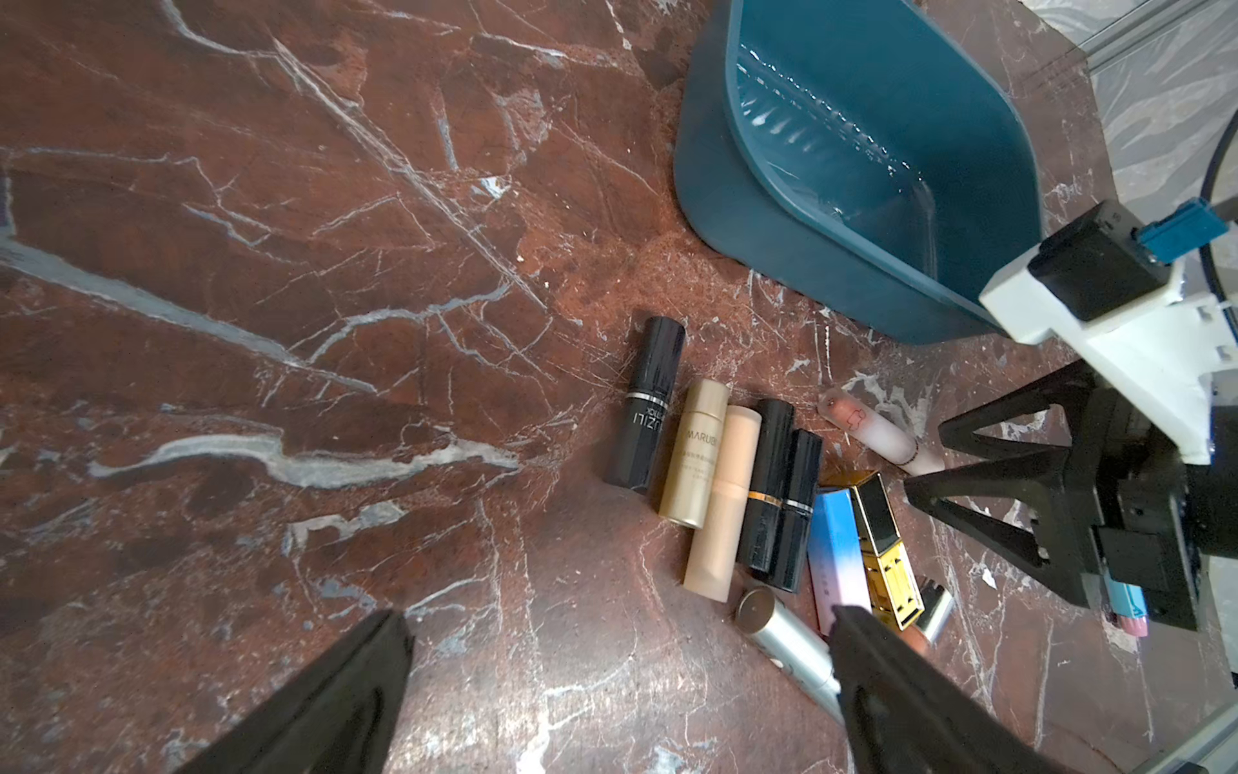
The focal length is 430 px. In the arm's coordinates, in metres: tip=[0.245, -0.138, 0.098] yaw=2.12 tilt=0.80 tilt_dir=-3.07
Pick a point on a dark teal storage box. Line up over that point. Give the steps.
Dark teal storage box: at (857, 165)
Going straight down, the gripper lands at: (523, 565)
Gap right in the image ≈ 0.229 m
Gap up in the image ≈ 0.238 m
Image right, in the arm's axes = (cos(yaw), sin(yaw)) = (cos(2.12), sin(2.12)) = (-0.522, 0.853)
Image up, in the arm's axes = (-sin(yaw), cos(yaw)) = (-0.853, -0.522)
Move = gap right × image right + gap up × image up = 0.229 × (-0.522, 0.853) + 0.238 × (-0.853, -0.522) = (-0.323, 0.071) m
Goal = tip + move = (0.245, -0.138) + (-0.323, 0.071) = (-0.078, -0.067) m
Distance to move = √((-0.323)² + 0.071²) = 0.331 m
Already lined up (within 0.02 m)? 0.331 ≥ 0.02, so no
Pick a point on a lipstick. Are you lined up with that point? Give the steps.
Lipstick: at (650, 385)
Going straight down, the gripper lands at: (523, 565)
Gap right in the image ≈ 0.050 m
Gap up in the image ≈ 0.070 m
Image right, in the arm's axes = (cos(yaw), sin(yaw)) = (cos(2.12), sin(2.12)) = (-0.522, 0.853)
Image up, in the arm's axes = (-sin(yaw), cos(yaw)) = (-0.853, -0.522)
Move = gap right × image right + gap up × image up = 0.050 × (-0.522, 0.853) + 0.070 × (-0.853, -0.522) = (-0.086, 0.006) m
Goal = tip + move = (0.245, -0.138) + (-0.086, 0.006) = (0.159, -0.132) m
Distance to move = √((-0.086)² + 0.006²) = 0.086 m
Lined up (within 0.02 m)? 0.086 ≥ 0.02, so no
